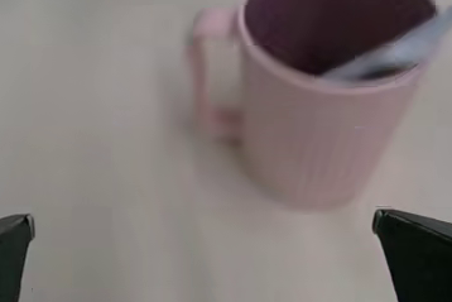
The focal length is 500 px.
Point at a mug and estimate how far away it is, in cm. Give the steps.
Pixel: (312, 135)
Edge pixels: (203, 11), (400, 117)
Size in the image = sqrt((400 - 203)^2 + (117 - 11)^2) = 224 px
True size ≈ 9.8 cm
Distance = focal length * true size / size in the image = 500 * 9.8 / 224 = 21.9 cm
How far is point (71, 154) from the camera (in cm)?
29.7
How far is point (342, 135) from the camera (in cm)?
21.5
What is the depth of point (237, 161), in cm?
28.6
